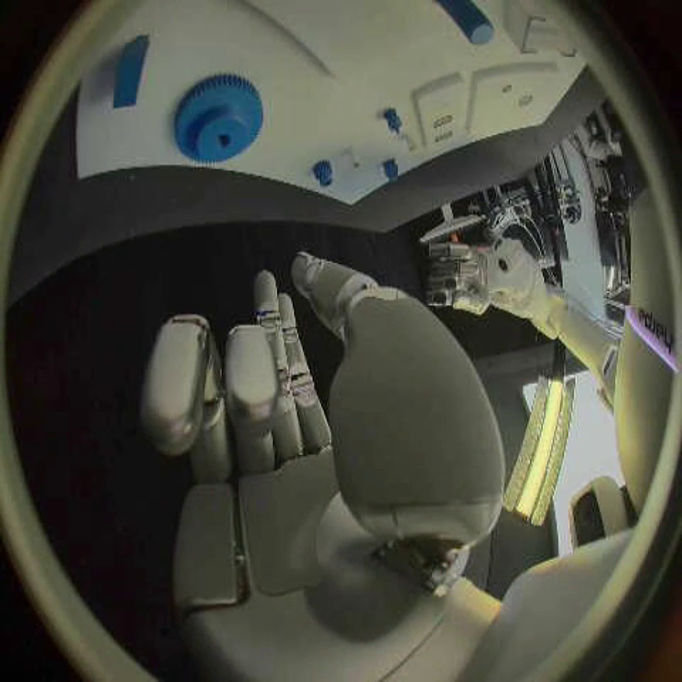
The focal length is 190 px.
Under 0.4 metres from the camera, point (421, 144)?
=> Yes
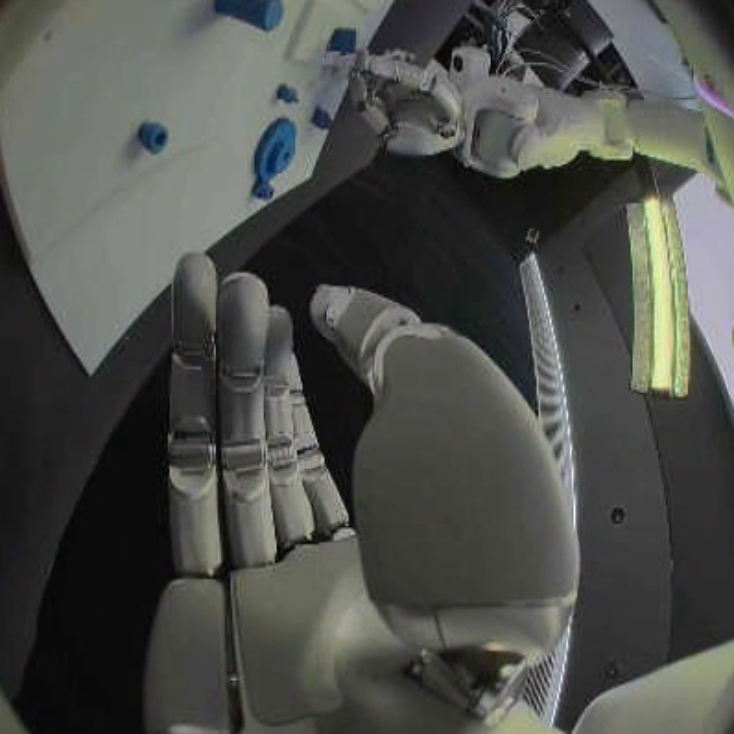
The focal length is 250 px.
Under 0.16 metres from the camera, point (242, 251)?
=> No
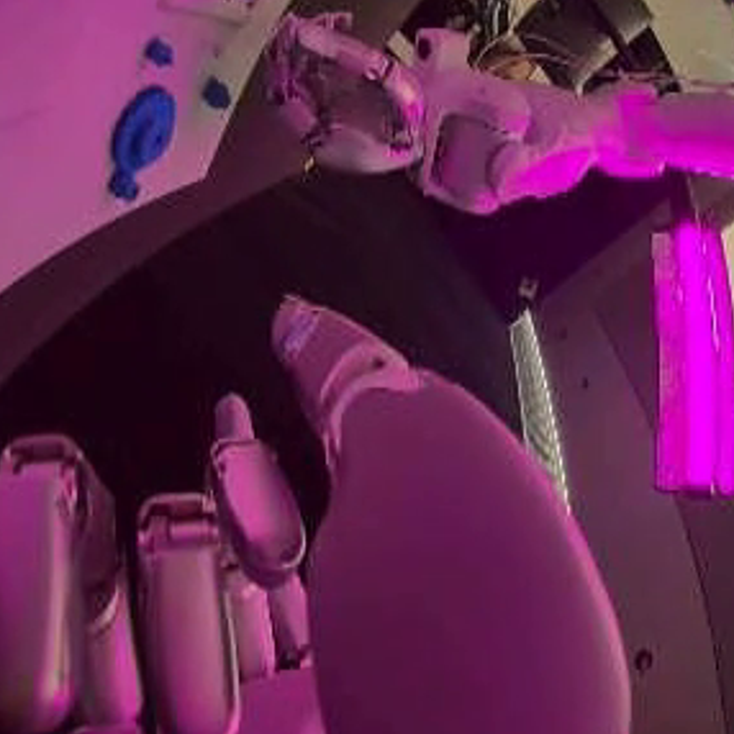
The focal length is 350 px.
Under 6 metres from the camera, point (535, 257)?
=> Yes
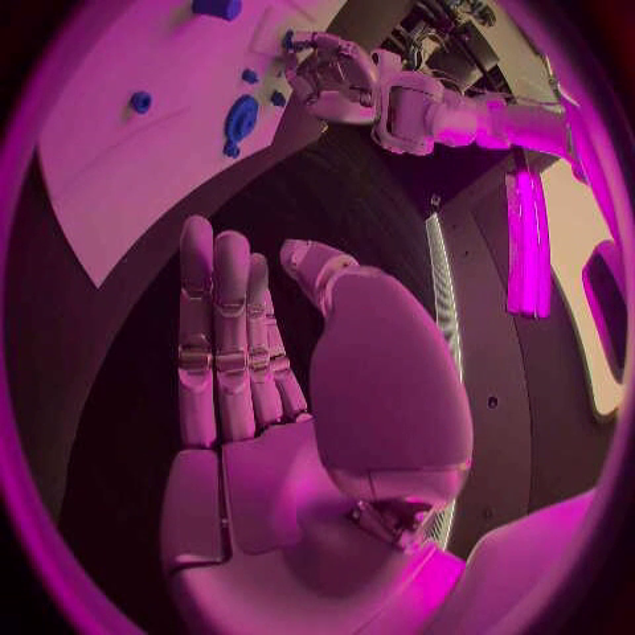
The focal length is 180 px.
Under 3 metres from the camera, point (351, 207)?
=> Yes
